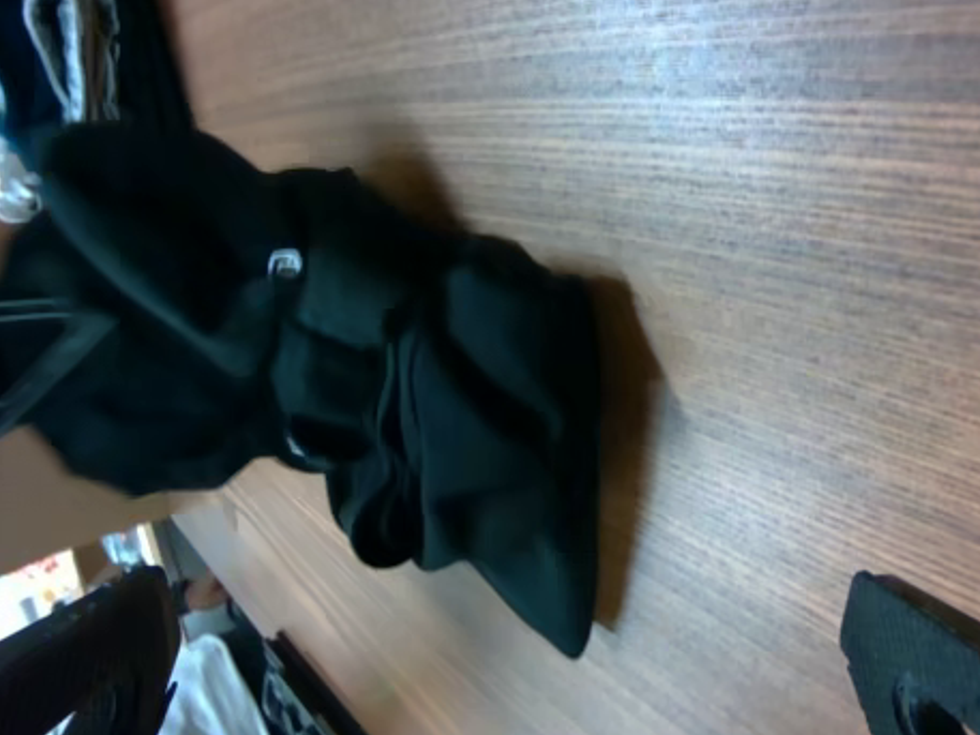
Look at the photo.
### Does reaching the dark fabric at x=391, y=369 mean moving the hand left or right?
left

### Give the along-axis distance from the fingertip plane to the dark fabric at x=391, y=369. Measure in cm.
16.1

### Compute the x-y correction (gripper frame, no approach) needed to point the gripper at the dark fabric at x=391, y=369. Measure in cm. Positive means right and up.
[-5.1, -4.3]

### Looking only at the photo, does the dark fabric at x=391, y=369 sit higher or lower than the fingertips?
higher

